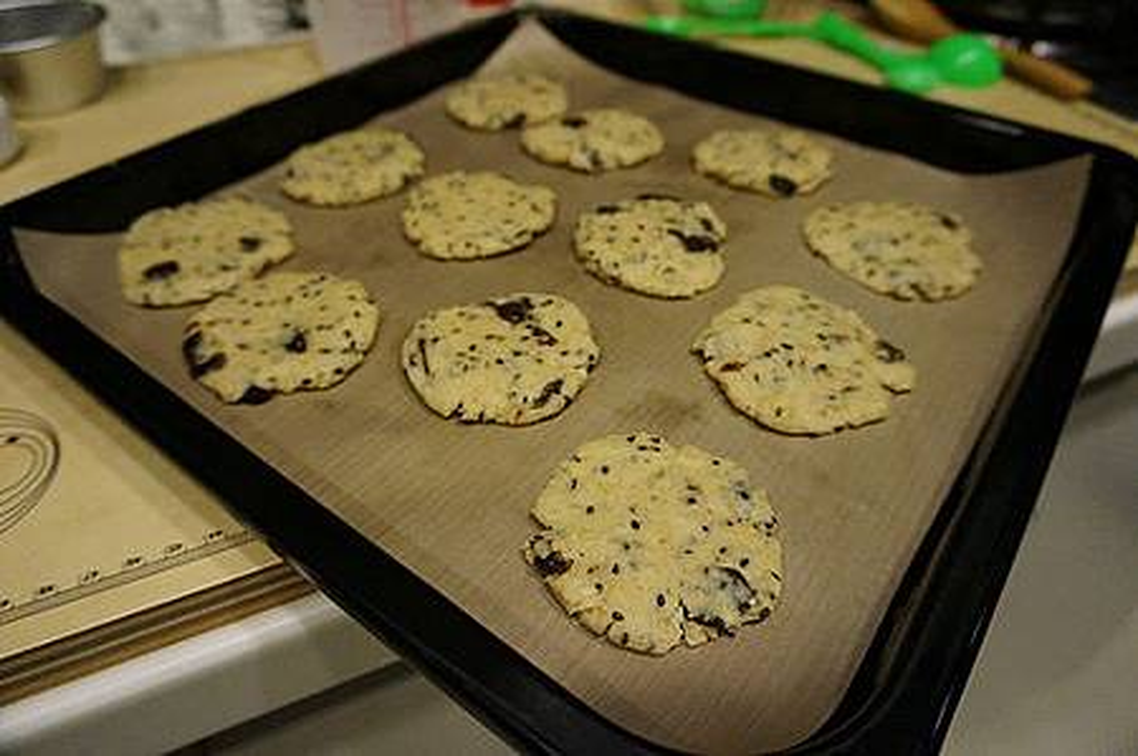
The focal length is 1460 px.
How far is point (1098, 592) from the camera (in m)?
0.544
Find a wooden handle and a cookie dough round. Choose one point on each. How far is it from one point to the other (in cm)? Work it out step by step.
Wooden handle: pixel (1045, 74), depth: about 64.4 cm
Cookie dough round: pixel (656, 544), depth: about 45.6 cm
Offset in the image plane: about 26.2 cm
Depth offset = 64.4 - 45.6 = 18.8 cm
Straight-line distance = sqrt(offset in the image plane^2 + depth offset^2) = sqrt(26.2^2 + 18.8^2) = 32.2 cm
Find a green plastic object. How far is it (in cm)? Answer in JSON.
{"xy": [853, 41], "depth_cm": 68.4}
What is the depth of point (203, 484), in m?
0.448
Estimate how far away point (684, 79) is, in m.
0.645
